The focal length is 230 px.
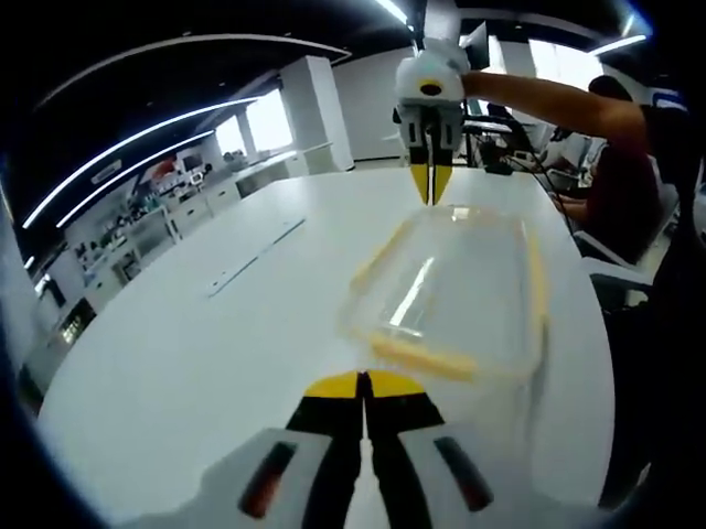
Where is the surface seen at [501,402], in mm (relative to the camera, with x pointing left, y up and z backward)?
(-116, -113, -137)

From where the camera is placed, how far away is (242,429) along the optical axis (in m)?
0.157

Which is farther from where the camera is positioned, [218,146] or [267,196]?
[218,146]

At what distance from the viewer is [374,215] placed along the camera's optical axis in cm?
47.6

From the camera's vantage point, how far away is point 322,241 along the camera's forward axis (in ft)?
1.403

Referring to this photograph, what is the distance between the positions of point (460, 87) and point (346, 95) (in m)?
5.411

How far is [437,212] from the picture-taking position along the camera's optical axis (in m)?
0.435

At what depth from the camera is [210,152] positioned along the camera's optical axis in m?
5.222

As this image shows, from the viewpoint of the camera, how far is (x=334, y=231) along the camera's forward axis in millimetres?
451

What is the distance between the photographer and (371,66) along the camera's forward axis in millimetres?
3651

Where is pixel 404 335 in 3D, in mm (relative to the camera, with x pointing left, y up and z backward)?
(-46, -71, -220)

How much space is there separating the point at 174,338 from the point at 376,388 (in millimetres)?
364

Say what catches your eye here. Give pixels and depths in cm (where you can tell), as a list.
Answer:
- thin groove (246,266): 41.8 cm
- white table (177,352): 25.0 cm
- clear plastic storage box (452,292)

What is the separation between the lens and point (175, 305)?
0.356m

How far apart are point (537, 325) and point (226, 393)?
13.21 inches

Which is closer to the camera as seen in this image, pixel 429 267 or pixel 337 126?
pixel 429 267

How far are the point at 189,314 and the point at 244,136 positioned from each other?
6.635 metres
